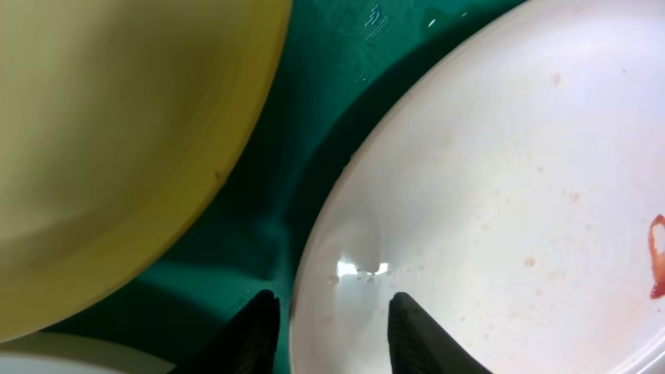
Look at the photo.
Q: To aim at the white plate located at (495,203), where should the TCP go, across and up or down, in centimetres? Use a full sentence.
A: To point right at the white plate located at (495,203), I need to shift 5.4cm to the right and 1.9cm up.
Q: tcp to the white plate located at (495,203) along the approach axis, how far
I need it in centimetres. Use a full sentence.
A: To be level with the white plate located at (495,203), the gripper must still advance 2.6cm.
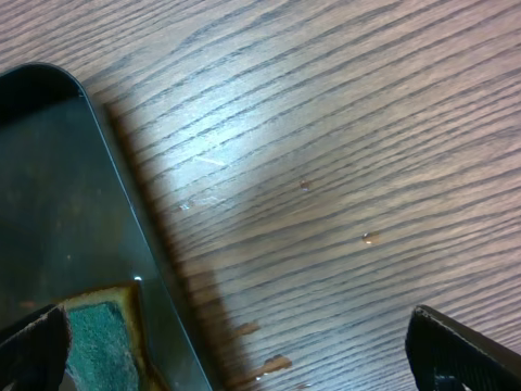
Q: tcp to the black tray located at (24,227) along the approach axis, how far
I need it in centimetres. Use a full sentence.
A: To be level with the black tray, the gripper must still advance 10.6cm.
